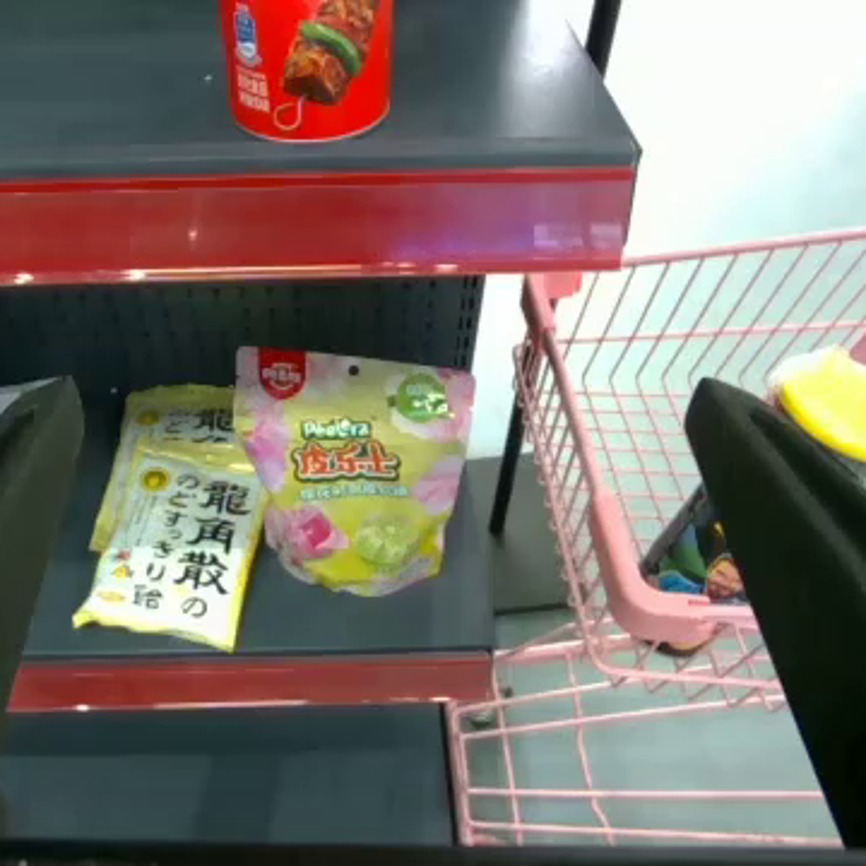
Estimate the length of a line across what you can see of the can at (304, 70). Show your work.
True span ≈ 6.3 cm
Endpoints: (229, 70), (390, 70)
Span in pixels = 390 - 229 = 161 px
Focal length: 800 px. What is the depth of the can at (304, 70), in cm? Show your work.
Depth = focal length · true span / span in pixels = 800 · 6.3 / 161 = 31.3 cm
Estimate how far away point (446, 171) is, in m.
0.318
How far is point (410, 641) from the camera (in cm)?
64.2
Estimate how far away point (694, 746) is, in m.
1.067
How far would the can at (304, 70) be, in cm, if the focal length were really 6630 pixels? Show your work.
Depth = focal length · true span / span in pixels = 6630 · 6.3 / 161 = 259.4 cm
